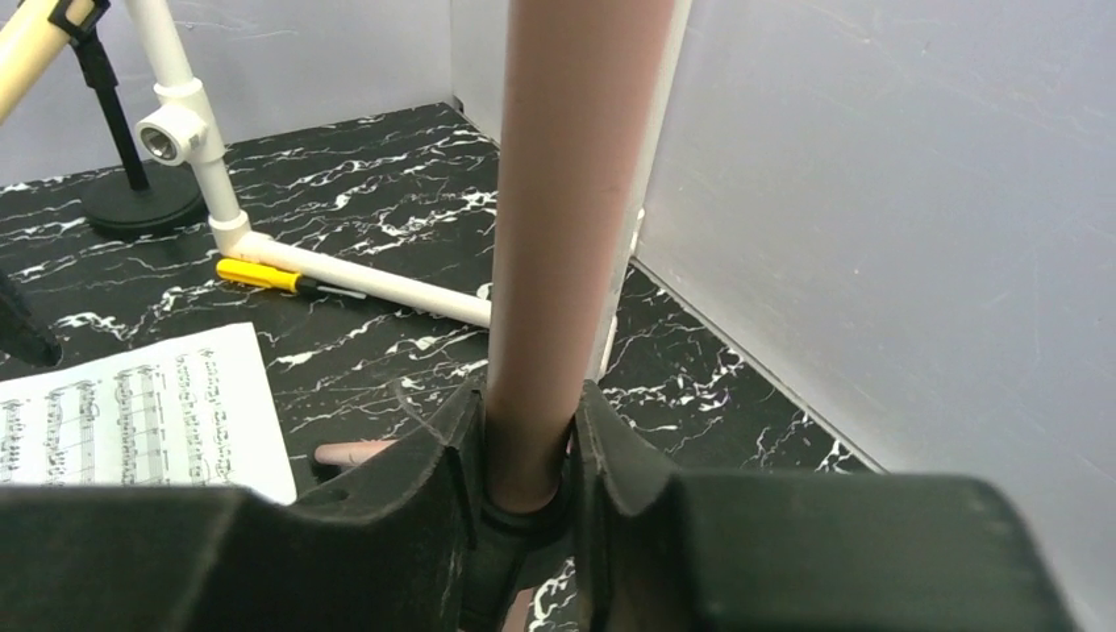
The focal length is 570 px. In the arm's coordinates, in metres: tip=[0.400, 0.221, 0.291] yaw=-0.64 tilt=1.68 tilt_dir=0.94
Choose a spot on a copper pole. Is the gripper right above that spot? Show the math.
Copper pole: at (583, 42)
Spot straight below the gripper: below the image
Offset right in the image: about -0.002 m
Offset up in the image: about -0.022 m, after correcting for the viewing angle (in raw pixels, the point is above the landing spot)
Image right, in the arm's axes = (cos(yaw), sin(yaw)) = (cos(-0.64), sin(-0.64)) = (0.802, -0.597)
Image up, in the arm's axes = (-sin(yaw), cos(yaw)) = (0.597, 0.802)
Move = offset right * image right + offset up * image up = -0.002 * (0.802, -0.597) + (-0.022) * (0.597, 0.802) = (-0.015, -0.016) m
Goal = tip + move = (0.400, 0.221) + (-0.015, -0.016) = (0.385, 0.205) m
Distance to move = sqrt((-0.015)^2 + (-0.016)^2) = 0.022 m
Lined up (within 0.02 m)? 0.022 >= 0.02, so no
